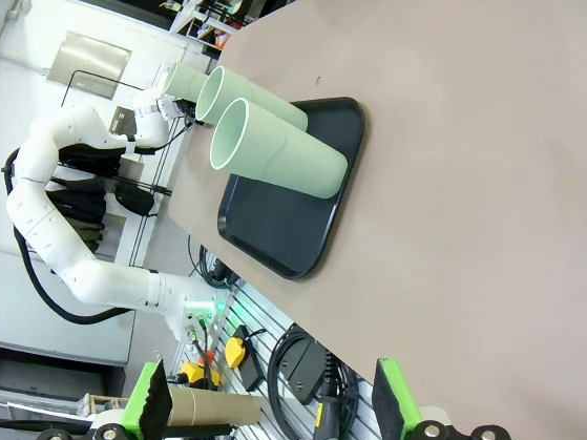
<question>For my lab report, what is the width of the cup @ (255, 146)? Give it in cm.</question>
<answer>7.3 centimetres</answer>
<question>Which one is less deep in the scene, the cardboard tube @ (197, 406) or the cup @ (255, 146)?</question>
<answer>The cup</answer>
<question>What's the real length of the cup @ (255, 146), longest dimension? Give it in cm.</question>
<answer>16.9 centimetres</answer>
<question>How far into the scene is the black tray, counting from the camera? Give it in cm.</question>
<answer>58.2 centimetres</answer>
